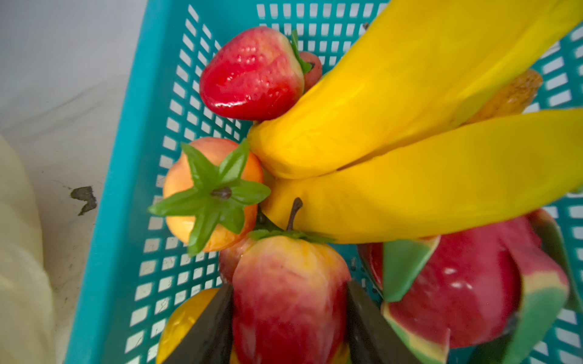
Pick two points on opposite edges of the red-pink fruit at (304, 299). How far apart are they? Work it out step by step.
Physical size: about 4.6 cm
Opposite edges: (233, 299), (346, 300)
Size in the image = sqrt((346 - 233)^2 + (300 - 299)^2) = 113 px
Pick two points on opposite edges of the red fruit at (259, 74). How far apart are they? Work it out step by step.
Physical size: about 6.7 cm
Opposite edges: (214, 112), (291, 48)
Size in the image = sqrt((291 - 214)^2 + (112 - 48)^2) = 100 px
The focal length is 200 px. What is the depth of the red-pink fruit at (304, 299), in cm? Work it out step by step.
Depth = focal length * physical size / size in the image = 200 * 4.6 / 113 = 8.1 cm
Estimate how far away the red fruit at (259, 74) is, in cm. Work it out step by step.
Depth = focal length * physical size / size in the image = 200 * 6.7 / 100 = 13.4 cm
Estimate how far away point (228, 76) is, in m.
0.130
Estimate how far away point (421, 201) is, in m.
0.072
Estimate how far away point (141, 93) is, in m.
0.104
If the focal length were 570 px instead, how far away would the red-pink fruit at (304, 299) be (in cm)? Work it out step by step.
Depth = focal length * physical size / size in the image = 570 * 4.6 / 113 = 23.2 cm
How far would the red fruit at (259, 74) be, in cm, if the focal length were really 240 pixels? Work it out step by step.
Depth = focal length * physical size / size in the image = 240 * 6.7 / 100 = 16.1 cm
